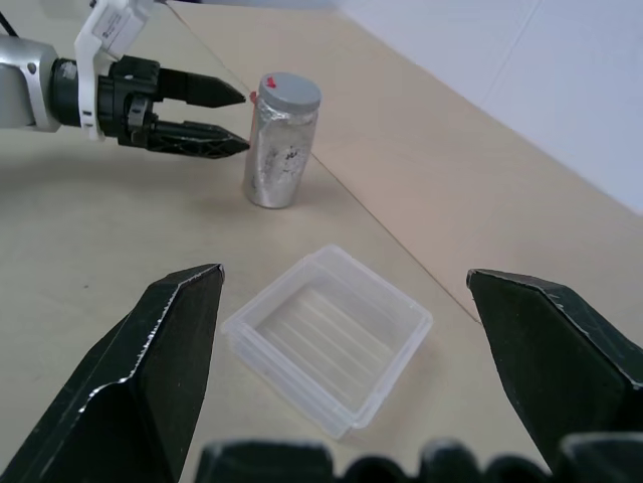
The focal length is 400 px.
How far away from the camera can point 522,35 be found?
24.99 inches

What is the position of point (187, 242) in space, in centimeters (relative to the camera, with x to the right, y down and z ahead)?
(-10.5, 0.0, 32.2)

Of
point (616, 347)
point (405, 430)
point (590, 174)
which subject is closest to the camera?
point (616, 347)

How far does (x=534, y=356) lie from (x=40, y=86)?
330 mm

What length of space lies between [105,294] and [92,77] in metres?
0.150

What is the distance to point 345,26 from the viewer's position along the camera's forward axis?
0.861 m

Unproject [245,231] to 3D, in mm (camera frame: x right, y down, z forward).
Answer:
(-62, -8, 345)

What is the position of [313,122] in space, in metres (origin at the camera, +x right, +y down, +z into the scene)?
(-0.003, -0.098, 0.327)

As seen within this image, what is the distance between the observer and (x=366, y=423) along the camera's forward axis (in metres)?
0.235

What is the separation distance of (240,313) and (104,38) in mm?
207

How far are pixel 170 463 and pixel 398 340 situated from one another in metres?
0.253

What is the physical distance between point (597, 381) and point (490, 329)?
1.23 inches

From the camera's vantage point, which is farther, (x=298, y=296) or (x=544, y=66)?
(x=544, y=66)

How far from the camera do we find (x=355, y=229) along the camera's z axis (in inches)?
15.22

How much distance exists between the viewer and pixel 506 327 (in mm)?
86

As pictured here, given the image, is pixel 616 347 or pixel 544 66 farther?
pixel 544 66

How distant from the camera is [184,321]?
7.5cm

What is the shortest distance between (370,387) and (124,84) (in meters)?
0.274

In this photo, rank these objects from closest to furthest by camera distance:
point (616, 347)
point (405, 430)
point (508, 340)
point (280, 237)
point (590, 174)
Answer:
point (616, 347)
point (508, 340)
point (405, 430)
point (280, 237)
point (590, 174)

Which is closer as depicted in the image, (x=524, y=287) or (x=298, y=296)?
(x=524, y=287)

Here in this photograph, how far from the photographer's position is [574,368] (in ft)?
0.217

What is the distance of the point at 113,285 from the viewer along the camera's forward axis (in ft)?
0.910

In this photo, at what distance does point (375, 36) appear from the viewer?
0.861m
